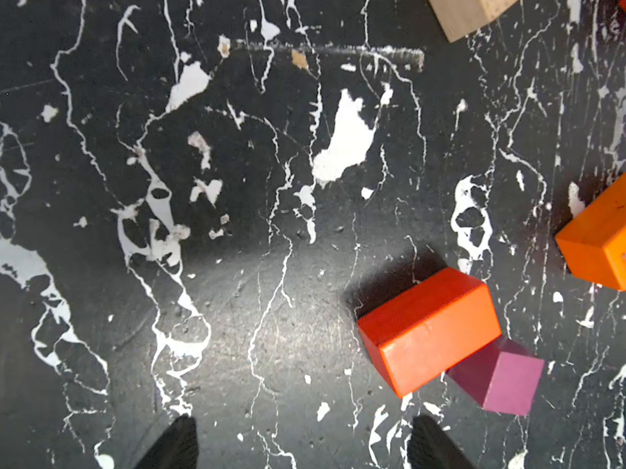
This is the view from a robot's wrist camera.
1. Could you estimate how far the orange brick located at (610, 253) is from the camera (cm)? Reply in plain English.
About 18.2 centimeters.
2. Compared with the jaws, is the orange brick located at (610, 253) on the left or the right? Reply in plain English.
The orange brick located at (610, 253)? right.
